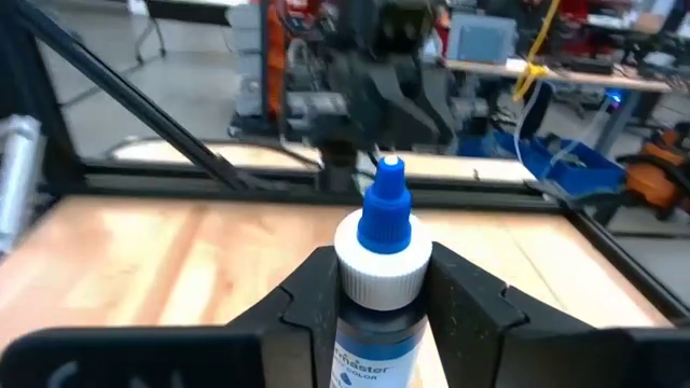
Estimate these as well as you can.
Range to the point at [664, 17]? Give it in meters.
3.328
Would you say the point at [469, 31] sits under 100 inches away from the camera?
yes
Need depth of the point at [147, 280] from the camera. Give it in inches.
14.0
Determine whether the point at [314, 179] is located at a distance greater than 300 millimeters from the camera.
yes
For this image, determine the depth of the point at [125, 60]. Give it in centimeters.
350.6
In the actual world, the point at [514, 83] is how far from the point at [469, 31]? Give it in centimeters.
41.4
